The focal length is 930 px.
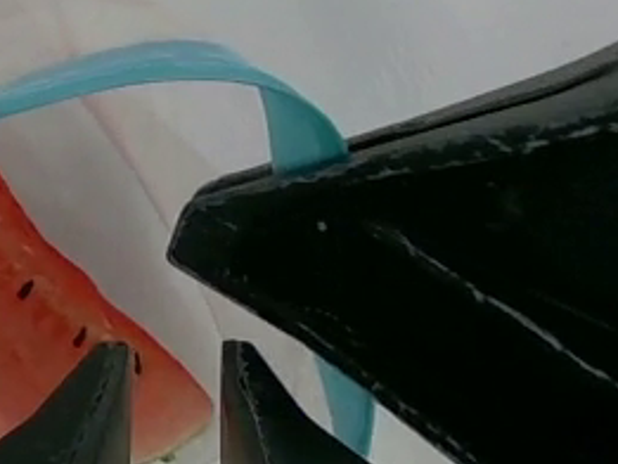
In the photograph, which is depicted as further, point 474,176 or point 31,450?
point 474,176

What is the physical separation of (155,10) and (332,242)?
0.649 feet

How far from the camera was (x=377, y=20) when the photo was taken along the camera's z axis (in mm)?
363

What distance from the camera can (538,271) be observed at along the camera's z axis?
0.441ft

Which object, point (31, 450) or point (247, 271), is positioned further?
point (247, 271)

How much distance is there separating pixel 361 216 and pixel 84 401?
2.11 inches

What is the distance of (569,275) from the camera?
0.133 meters

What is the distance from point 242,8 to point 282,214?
0.203 metres

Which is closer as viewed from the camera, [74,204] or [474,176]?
[474,176]

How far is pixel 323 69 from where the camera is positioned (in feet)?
1.143

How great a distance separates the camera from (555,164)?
0.130 meters

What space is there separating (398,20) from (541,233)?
0.814 feet

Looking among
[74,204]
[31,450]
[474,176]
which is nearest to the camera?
[31,450]

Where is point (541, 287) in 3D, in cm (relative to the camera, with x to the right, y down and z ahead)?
(3.2, 0.8, 13.5)

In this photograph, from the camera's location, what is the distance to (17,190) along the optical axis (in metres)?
0.289

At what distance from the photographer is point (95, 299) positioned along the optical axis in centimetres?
26.1

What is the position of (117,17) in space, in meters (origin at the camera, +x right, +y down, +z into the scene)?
(-0.066, -0.073, 0.312)

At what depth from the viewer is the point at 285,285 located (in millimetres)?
152

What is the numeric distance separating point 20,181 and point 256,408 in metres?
0.202

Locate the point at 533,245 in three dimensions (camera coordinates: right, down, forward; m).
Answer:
(0.031, 0.002, 0.134)

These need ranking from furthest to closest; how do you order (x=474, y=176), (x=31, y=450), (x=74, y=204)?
(x=74, y=204) > (x=474, y=176) > (x=31, y=450)

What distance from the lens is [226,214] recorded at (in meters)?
0.153

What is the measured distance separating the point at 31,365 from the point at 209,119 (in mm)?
117
